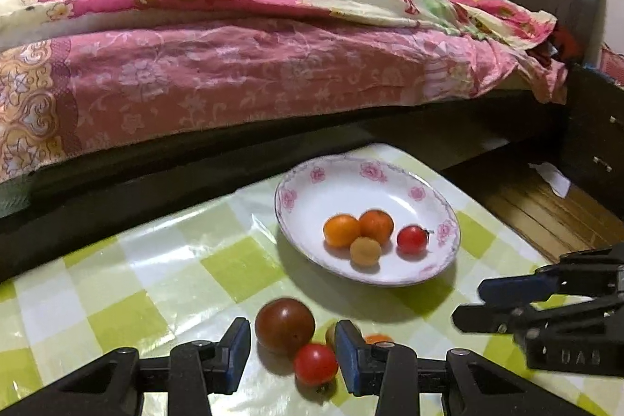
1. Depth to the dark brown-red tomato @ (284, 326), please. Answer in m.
0.222 m.
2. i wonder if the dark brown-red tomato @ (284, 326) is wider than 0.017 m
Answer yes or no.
Yes.
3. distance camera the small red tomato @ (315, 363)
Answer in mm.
213 mm.
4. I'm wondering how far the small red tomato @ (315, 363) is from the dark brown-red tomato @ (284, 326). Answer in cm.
3.1 cm.
